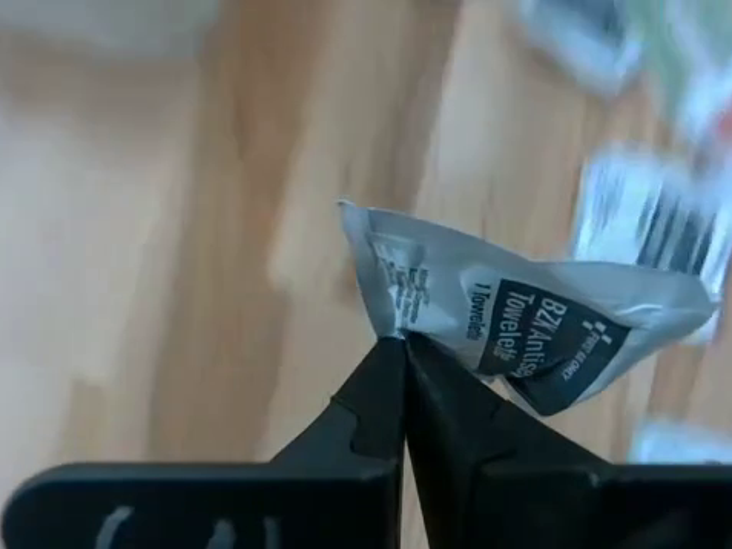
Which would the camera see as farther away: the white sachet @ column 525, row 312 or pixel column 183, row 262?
pixel column 183, row 262
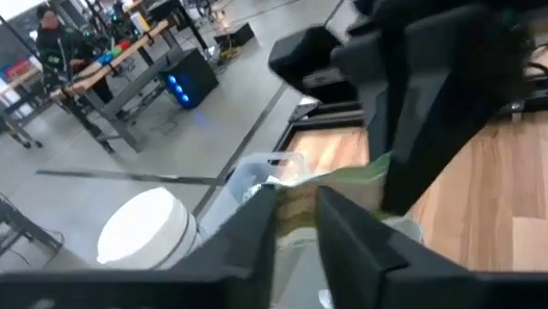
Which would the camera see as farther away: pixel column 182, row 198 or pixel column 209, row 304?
pixel column 182, row 198
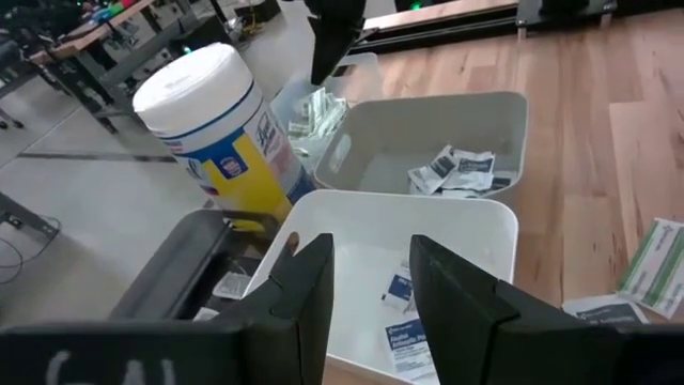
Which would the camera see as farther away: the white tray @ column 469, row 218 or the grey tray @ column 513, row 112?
grey tray
